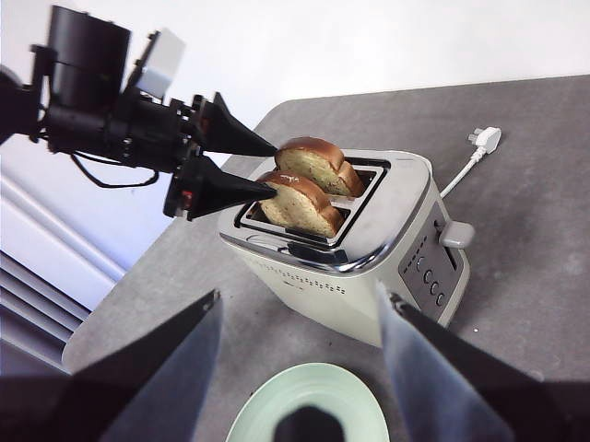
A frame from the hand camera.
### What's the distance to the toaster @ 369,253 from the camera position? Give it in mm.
354 mm

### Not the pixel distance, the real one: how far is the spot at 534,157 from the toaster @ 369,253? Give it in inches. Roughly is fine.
14 in

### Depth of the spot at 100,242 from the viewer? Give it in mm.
1440 mm

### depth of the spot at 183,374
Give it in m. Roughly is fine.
0.10 m

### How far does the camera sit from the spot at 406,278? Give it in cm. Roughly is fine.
38 cm

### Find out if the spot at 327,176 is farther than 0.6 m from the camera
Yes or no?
No

